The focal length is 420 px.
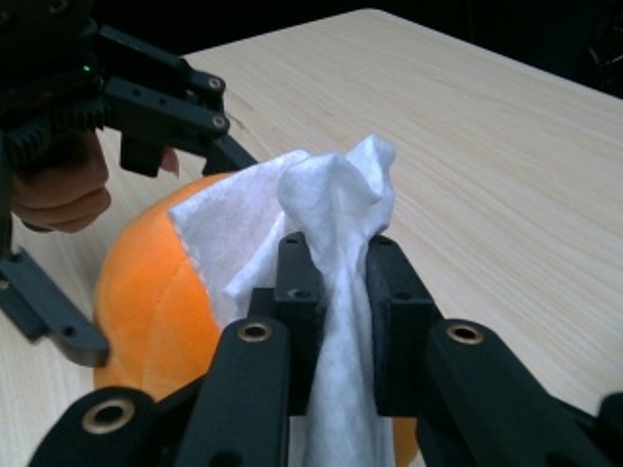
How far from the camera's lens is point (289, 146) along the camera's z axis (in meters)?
0.376

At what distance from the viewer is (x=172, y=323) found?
9.9cm

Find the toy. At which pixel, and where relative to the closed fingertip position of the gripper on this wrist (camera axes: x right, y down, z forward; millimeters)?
[146,292], offset (-44, 8, -11)

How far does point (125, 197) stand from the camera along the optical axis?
327mm

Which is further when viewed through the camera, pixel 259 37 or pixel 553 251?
pixel 259 37

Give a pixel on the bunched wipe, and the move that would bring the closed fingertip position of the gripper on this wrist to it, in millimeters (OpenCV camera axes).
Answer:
[337, 242], offset (2, -5, -21)

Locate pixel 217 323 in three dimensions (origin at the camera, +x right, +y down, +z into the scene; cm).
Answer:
(-2.3, 2.2, 10.3)

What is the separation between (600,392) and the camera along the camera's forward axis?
0.218m

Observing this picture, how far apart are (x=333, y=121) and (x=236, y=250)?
322mm

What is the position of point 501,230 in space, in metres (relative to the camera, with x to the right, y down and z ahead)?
(0.132, -0.002, 0.301)

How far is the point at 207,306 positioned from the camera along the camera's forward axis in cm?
10.3

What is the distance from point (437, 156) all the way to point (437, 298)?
0.500 ft

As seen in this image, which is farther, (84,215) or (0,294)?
(84,215)

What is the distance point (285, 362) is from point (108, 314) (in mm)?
67

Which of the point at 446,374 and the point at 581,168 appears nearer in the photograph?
the point at 446,374

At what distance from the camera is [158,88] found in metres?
0.188

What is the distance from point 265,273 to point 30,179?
13.3 cm

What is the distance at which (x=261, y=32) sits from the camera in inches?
26.81

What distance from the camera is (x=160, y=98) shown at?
0.173m
